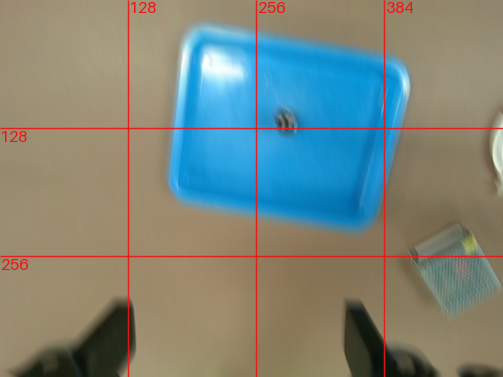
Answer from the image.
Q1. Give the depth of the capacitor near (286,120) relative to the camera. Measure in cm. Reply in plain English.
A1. In this image, the depth of the capacitor near (286,120) is roughly 50.4 cm.

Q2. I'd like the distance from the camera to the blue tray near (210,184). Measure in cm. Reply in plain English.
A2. The depth at the blue tray near (210,184) is 58.9 cm.

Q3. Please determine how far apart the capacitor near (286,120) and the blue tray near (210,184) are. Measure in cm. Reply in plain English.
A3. The 3D distance between the capacitor near (286,120) and the blue tray near (210,184) comes to 17.0 cm.

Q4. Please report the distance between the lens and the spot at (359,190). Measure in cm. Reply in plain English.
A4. Relative to the camera, the spot at (359,190) sits at a depth of 58.2 cm.

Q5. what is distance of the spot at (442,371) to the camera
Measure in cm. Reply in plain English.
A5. Measured from the camera, the spot at (442,371) is 67.3 cm away.

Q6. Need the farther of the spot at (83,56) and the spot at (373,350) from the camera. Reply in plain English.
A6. As for the spot at (83,56) and the spot at (373,350), the farther away is the spot at (83,56).

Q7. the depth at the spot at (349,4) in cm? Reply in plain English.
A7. In this image, the depth of the spot at (349,4) is roughly 51.1 cm.

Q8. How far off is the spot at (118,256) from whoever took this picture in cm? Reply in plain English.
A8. Relative to the camera, the spot at (118,256) sits at a depth of 63.2 cm.

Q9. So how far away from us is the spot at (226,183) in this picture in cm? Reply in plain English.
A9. The depth of the spot at (226,183) is 58.8 cm.

